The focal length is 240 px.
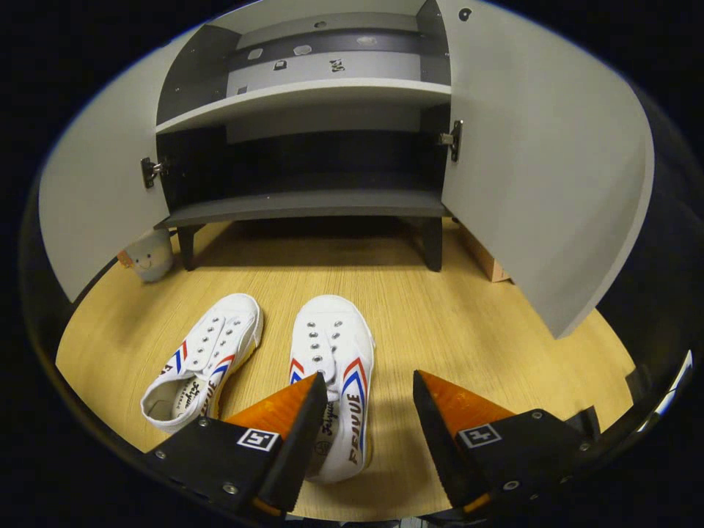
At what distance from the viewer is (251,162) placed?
0.492 metres

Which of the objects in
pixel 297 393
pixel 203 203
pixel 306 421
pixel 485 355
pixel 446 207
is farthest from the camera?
pixel 203 203

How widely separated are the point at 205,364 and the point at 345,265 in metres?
0.254

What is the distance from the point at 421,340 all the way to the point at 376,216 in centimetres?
35.4

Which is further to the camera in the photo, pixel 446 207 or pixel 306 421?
pixel 446 207

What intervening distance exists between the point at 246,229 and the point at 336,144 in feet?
0.992

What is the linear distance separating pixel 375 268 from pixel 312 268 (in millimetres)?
97

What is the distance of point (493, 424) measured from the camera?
58mm

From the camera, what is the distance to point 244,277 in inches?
13.50

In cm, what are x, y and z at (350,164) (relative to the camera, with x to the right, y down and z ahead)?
(-0.5, -26.6, 51.1)

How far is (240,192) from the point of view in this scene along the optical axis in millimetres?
391

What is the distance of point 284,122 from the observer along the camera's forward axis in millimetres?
438

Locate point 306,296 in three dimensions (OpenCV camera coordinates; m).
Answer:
(-0.059, 0.048, 0.301)

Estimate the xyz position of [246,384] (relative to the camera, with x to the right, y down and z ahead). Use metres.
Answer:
(-0.108, 0.135, 0.189)

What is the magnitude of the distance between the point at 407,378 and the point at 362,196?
27.5 cm

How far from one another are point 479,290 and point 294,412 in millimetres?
303

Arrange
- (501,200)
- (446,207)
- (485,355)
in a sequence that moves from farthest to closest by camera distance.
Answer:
(446,207), (485,355), (501,200)

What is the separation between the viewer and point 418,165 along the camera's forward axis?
49.5cm

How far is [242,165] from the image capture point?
0.493m

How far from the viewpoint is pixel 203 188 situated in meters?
0.410

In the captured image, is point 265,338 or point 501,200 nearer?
point 501,200

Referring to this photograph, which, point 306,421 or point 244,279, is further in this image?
point 244,279

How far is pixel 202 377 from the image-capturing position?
0.535 feet
